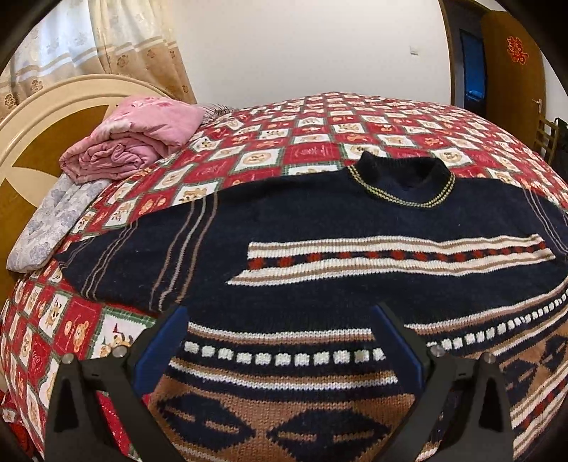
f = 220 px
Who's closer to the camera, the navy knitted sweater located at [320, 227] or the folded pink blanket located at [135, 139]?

The navy knitted sweater

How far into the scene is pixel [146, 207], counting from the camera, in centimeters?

34.9 cm

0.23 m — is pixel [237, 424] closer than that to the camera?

Yes

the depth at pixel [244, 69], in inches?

52.0 in

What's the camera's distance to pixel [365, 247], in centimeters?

18.0 cm

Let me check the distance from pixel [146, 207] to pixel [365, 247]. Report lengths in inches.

14.6 in

